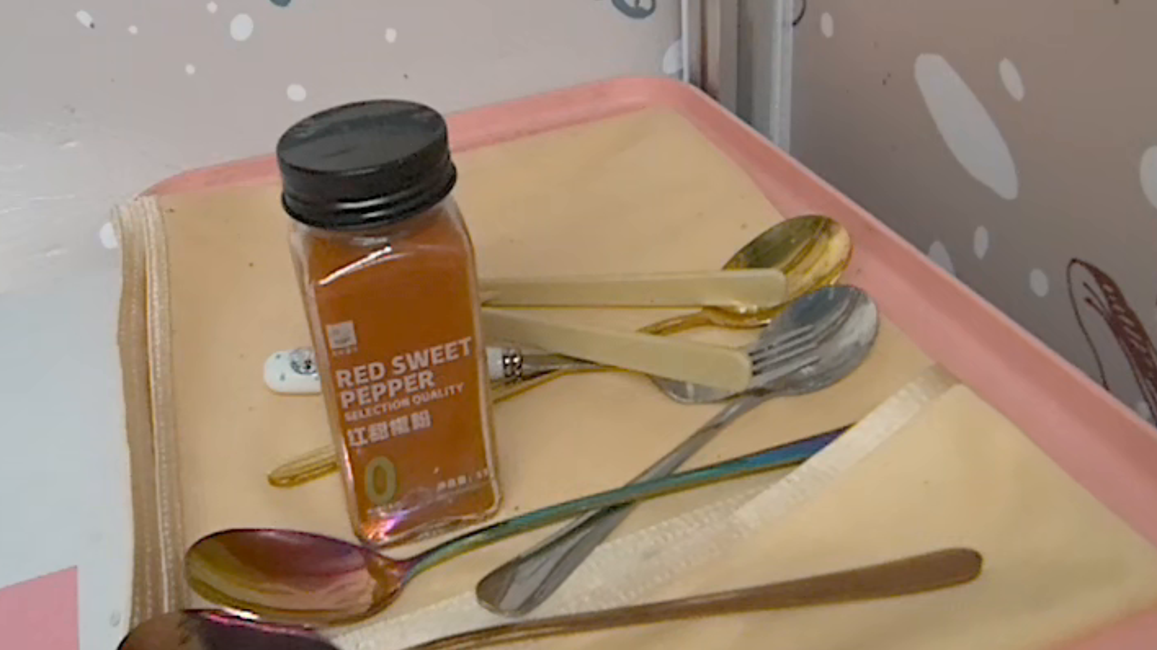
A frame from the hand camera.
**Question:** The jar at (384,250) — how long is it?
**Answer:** 109 millimetres

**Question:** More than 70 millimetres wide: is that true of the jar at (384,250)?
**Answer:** No

